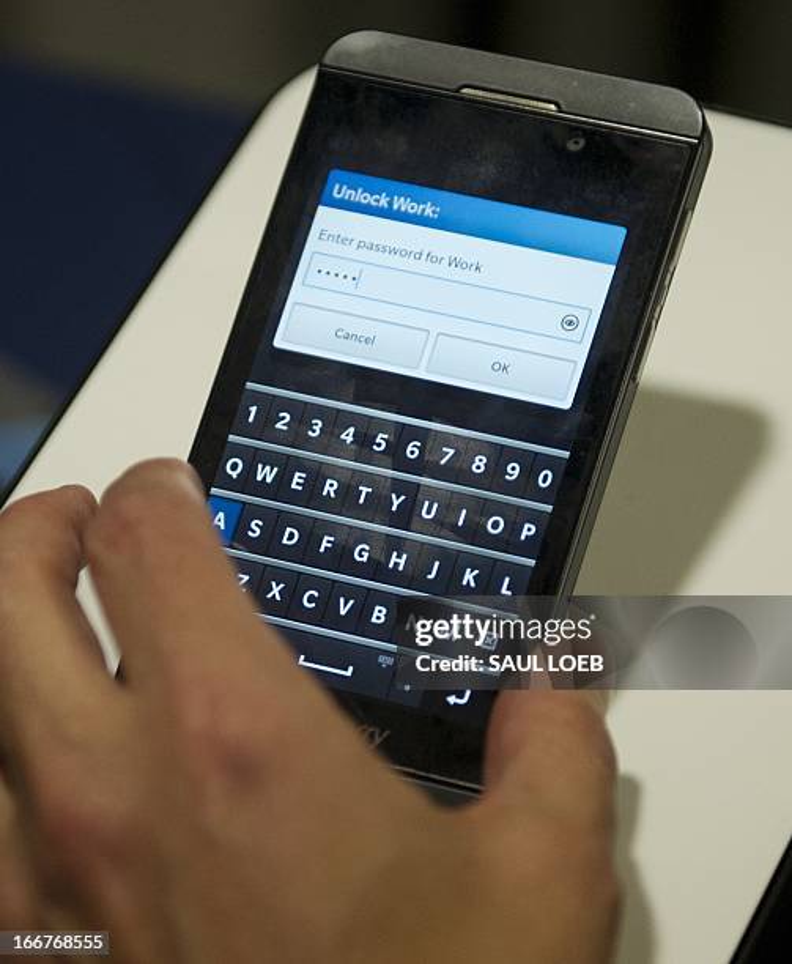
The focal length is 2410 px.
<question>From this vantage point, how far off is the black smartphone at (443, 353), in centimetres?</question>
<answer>Roughly 41.3 cm.</answer>
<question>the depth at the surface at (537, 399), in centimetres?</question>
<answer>Its depth is about 40.9 cm.</answer>
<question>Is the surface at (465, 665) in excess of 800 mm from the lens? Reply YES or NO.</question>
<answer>NO.</answer>
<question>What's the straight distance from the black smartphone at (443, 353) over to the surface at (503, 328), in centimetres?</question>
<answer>Best guess: 1.1 cm.</answer>
